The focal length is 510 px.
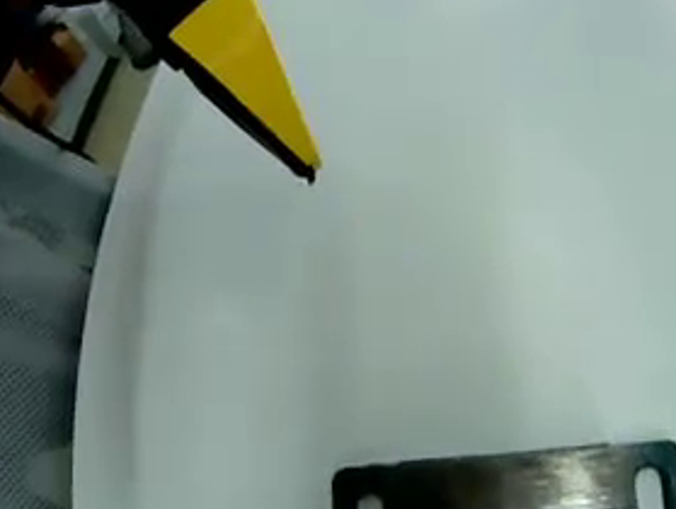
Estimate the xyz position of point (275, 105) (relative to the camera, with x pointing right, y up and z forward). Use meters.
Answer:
(-0.017, 0.038, 0.129)

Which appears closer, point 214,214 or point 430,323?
point 430,323

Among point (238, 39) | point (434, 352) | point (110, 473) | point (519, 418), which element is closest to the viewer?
point (238, 39)

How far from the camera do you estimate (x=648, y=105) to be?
23.2cm

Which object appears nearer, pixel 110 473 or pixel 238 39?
pixel 238 39

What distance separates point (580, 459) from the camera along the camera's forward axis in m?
0.133

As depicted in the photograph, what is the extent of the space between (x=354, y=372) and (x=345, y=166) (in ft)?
0.356

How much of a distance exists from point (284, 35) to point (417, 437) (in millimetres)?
279

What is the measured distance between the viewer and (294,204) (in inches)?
10.44

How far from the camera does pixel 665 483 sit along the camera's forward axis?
0.151m

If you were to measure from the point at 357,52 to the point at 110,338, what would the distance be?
0.726 feet

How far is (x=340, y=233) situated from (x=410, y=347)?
0.068 metres

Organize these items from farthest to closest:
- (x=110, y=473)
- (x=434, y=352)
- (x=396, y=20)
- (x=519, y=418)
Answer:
(x=396, y=20)
(x=110, y=473)
(x=434, y=352)
(x=519, y=418)

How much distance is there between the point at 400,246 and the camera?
0.235 metres

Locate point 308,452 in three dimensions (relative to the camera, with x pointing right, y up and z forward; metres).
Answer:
(-0.015, -0.082, 0.206)

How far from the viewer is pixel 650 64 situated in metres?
0.244

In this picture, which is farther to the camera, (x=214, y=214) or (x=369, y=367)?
(x=214, y=214)

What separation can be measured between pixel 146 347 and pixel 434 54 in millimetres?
229

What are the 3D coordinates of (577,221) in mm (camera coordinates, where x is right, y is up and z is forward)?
(107, 17, 214)

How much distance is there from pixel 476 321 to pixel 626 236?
80 millimetres

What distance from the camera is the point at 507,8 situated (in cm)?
29.3

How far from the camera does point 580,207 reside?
0.217 meters

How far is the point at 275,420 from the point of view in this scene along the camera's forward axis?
21.7 centimetres
